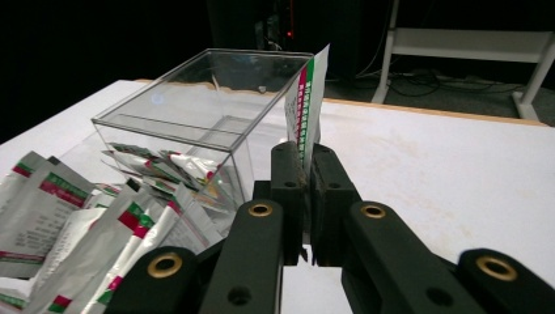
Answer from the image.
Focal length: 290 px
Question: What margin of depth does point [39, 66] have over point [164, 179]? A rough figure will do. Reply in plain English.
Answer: Roughly 883 mm farther from the camera.

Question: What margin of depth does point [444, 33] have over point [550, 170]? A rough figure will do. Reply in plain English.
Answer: Roughly 1230 mm farther from the camera.

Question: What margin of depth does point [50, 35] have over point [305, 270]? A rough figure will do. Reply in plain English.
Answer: Roughly 892 mm farther from the camera.

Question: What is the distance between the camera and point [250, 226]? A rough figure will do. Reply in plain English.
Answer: Point [250, 226] sits about 67 mm away.

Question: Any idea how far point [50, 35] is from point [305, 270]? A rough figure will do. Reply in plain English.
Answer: I get 1420 mm.

